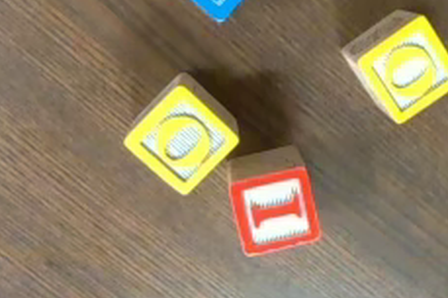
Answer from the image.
### Find the true width of the red-lettered cube seen at (272, 193). A rough figure will do.
30 mm.

### I'd like the distance from the camera to the red-lettered cube seen at (272, 193). A rough figure will do.
236 mm.

